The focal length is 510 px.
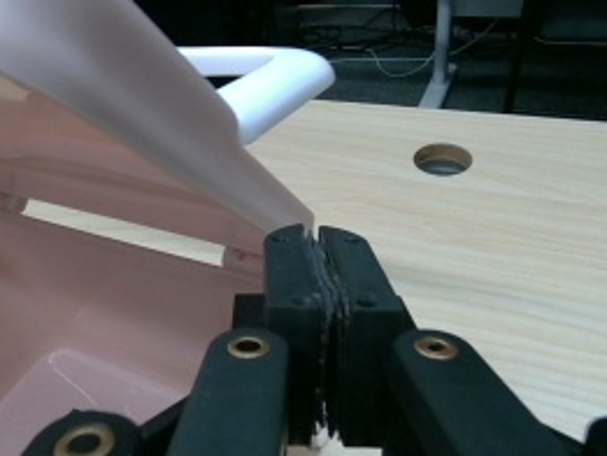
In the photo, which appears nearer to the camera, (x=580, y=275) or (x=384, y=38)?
(x=580, y=275)

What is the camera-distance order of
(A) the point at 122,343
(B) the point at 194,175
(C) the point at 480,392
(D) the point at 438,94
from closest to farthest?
1. (C) the point at 480,392
2. (B) the point at 194,175
3. (A) the point at 122,343
4. (D) the point at 438,94

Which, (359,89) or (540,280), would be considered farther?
(359,89)

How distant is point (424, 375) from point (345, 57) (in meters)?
2.116

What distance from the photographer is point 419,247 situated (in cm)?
37.8

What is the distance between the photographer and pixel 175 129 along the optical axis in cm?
9.1

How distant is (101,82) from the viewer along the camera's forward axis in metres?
0.078

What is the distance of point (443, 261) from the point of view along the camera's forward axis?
36.6 cm

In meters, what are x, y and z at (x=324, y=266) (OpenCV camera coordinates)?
(0.004, 0.007, 0.096)

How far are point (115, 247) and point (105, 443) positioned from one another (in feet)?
0.614

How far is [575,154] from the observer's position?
44.0 centimetres

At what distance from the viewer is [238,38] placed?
1813 mm

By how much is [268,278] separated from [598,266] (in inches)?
13.02

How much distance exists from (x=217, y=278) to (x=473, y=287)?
19.9 centimetres

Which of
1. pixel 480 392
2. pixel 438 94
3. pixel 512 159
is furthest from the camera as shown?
pixel 438 94

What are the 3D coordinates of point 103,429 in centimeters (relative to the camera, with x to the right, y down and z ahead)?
(-2.3, 2.3, 5.6)

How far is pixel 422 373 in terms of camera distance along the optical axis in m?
0.065

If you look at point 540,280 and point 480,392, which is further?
point 540,280

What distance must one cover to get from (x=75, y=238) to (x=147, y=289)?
0.141 feet

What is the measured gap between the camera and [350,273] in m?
0.088

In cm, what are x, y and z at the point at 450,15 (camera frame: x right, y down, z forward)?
(44.6, -65.3, 159.0)

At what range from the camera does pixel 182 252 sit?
0.401 metres

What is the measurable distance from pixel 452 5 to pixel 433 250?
4.691 ft
